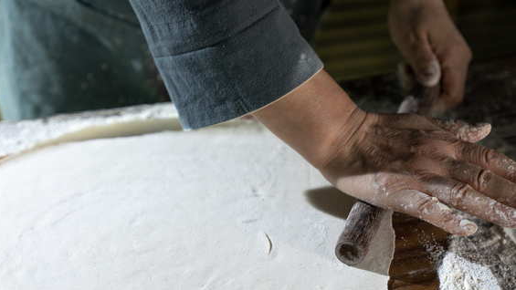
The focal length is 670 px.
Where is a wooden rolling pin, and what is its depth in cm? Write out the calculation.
Location: (365, 211)
Opposite edges: (343, 262), (426, 88)
Span in pixels = sqrt((426 - 343)^2 + (262 - 88)^2) = 193 px
Physical span ≈ 18.0 cm
Distance = focal length * physical span / span in pixels = 670 * 18.0 / 193 = 62.5 cm
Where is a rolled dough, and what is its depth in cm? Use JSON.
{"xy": [140, 268], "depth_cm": 62.8}
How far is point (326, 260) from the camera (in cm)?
63.1
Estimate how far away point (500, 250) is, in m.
0.655
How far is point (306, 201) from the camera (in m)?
0.707
